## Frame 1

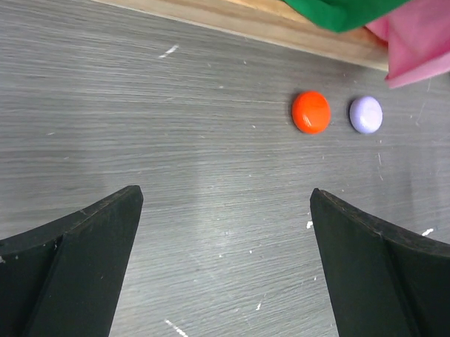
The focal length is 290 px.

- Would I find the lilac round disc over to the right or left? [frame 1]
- right
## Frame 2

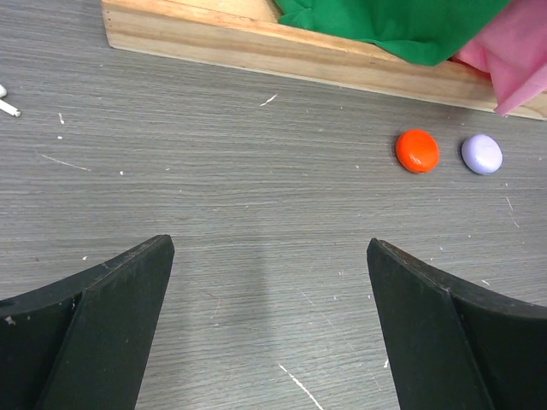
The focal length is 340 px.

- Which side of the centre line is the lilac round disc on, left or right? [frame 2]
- right
